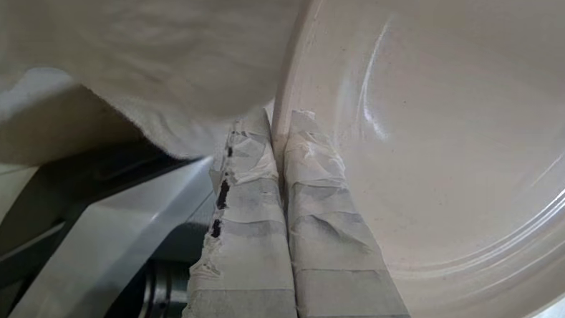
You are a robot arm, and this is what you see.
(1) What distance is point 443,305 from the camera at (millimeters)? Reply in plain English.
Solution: The camera is separated from point 443,305 by 193 millimeters.
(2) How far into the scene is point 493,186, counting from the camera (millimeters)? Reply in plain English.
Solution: The distance between the camera and point 493,186 comes out to 203 millimeters.
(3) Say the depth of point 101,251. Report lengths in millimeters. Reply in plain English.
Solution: The range from the camera to point 101,251 is 461 millimeters.
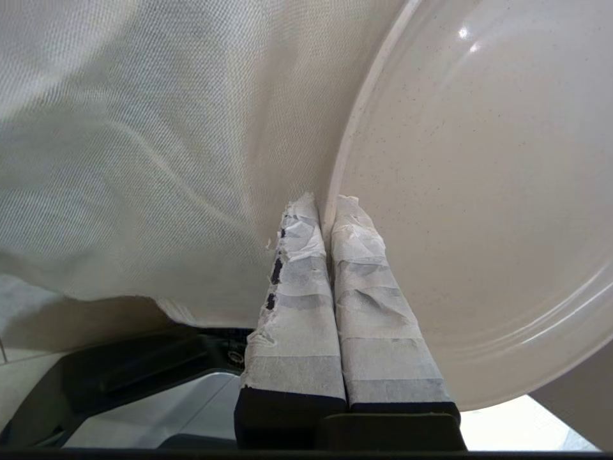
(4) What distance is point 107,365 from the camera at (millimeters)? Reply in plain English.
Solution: The camera is separated from point 107,365 by 513 millimeters.
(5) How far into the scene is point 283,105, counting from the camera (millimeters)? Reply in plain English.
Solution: The distance between the camera and point 283,105 comes out to 129 millimeters.
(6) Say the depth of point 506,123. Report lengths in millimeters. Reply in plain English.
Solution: The range from the camera to point 506,123 is 170 millimeters.
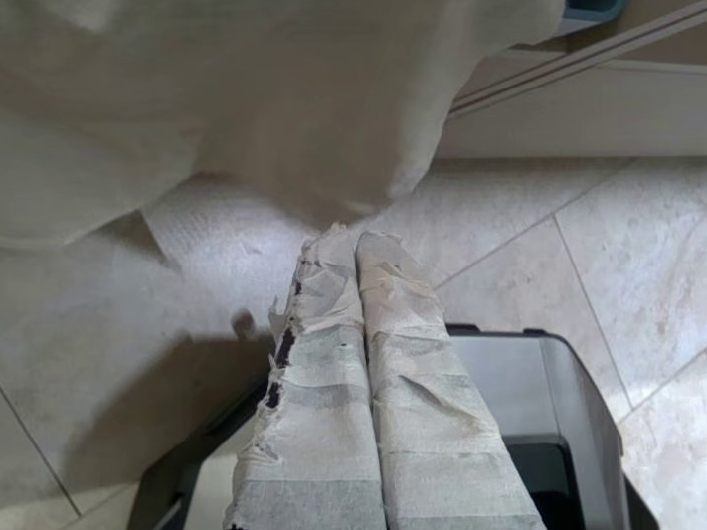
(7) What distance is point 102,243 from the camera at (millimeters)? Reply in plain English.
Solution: The camera is separated from point 102,243 by 679 millimeters.
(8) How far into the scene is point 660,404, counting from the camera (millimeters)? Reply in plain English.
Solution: The distance between the camera and point 660,404 comes out to 1043 millimeters.
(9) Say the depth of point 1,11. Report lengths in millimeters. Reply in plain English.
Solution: The range from the camera to point 1,11 is 245 millimeters.
